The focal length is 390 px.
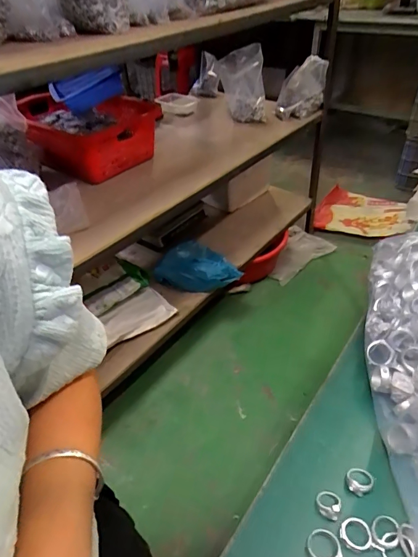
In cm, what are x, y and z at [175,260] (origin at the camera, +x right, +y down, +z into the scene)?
(-11.1, -6.0, 127.9)

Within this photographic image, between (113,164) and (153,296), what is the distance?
0.423m

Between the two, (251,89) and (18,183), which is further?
(251,89)

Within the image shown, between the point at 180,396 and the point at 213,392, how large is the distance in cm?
10.4

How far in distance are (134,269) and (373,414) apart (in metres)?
0.956

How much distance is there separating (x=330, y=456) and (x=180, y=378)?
90.8 centimetres

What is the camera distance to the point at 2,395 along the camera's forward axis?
0.685ft

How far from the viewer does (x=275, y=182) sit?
6.277 feet

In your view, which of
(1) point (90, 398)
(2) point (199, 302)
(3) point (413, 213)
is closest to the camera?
(1) point (90, 398)

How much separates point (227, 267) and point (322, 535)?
3.216 ft

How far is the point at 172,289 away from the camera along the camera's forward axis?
1.304 metres

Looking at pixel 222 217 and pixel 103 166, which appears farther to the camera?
pixel 222 217

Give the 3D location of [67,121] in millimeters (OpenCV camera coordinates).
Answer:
(-458, -510, 1257)

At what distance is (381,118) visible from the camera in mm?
2509

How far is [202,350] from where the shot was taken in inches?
51.62

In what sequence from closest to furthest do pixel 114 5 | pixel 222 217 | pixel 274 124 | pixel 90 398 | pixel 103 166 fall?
pixel 90 398
pixel 114 5
pixel 103 166
pixel 274 124
pixel 222 217

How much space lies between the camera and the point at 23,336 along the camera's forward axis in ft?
0.782

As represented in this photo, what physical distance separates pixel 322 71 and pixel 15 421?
136.2cm

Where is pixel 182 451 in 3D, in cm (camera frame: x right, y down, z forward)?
(-7.6, 48.8, 109.6)

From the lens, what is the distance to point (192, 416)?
1.164m

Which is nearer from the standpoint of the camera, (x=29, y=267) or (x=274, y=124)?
(x=29, y=267)

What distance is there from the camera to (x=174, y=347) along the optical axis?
4.270 feet

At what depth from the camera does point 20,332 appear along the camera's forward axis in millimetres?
236
